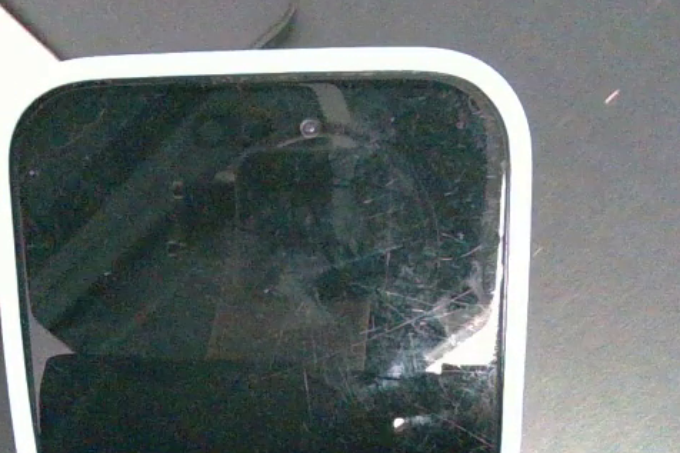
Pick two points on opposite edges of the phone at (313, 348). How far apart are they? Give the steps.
Real size ≈ 7.4 cm
Edges: (6, 348), (523, 348)
Size in pixels = 523 - 6 = 517 px
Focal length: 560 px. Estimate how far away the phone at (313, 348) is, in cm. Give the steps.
Distance = focal length * real size / size in pixels = 560 * 7.4 / 517 = 8.0 cm
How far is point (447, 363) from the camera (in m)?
0.079
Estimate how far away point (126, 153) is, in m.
0.077
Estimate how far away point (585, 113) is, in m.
0.180
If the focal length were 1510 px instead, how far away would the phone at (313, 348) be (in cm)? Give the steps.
Distance = focal length * real size / size in pixels = 1510 * 7.4 / 517 = 21.6 cm
